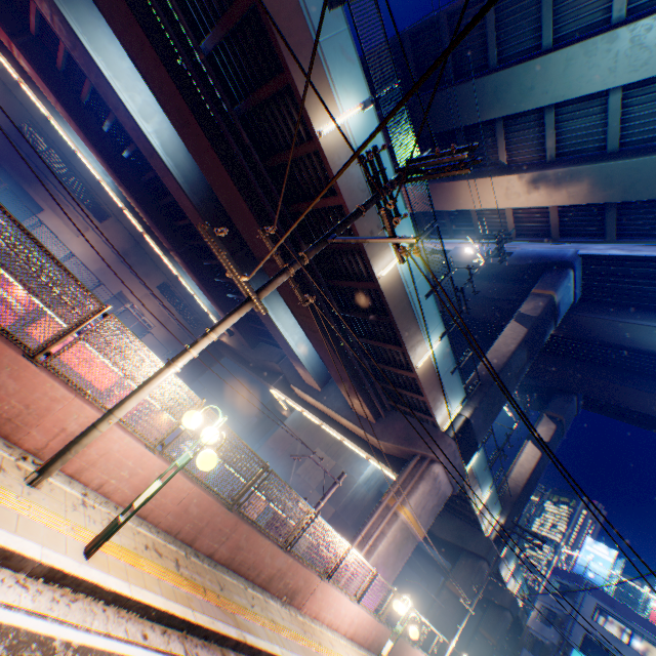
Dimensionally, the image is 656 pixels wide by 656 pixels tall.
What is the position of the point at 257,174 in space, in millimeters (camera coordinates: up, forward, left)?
(5657, 12109, 2592)

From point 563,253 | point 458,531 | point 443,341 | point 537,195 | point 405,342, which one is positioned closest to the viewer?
point 405,342

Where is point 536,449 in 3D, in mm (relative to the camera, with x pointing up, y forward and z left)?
(-10438, 28188, -17925)

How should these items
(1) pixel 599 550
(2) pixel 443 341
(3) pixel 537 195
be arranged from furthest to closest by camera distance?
(1) pixel 599 550, (3) pixel 537 195, (2) pixel 443 341

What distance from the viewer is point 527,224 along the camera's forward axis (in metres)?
22.8

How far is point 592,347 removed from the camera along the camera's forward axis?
27000 millimetres

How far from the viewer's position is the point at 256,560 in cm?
827

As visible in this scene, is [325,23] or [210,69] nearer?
[325,23]

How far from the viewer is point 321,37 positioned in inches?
350

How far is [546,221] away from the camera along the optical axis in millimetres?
21938

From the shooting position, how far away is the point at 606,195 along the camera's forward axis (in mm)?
17234

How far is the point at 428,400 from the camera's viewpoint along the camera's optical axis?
637 inches

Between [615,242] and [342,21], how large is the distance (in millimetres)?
20190

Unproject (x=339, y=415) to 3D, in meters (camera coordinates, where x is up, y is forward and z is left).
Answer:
(-5.64, 21.12, -0.76)

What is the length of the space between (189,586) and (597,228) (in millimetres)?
26005

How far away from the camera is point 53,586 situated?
380 cm

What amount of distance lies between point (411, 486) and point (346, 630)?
6.54 m

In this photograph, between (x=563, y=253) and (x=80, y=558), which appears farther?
(x=563, y=253)

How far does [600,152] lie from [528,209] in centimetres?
497

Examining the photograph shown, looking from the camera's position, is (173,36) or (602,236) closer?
(173,36)

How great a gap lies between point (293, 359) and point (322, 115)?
1620 cm

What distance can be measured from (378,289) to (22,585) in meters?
11.3

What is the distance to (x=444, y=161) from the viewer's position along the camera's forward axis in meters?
6.85
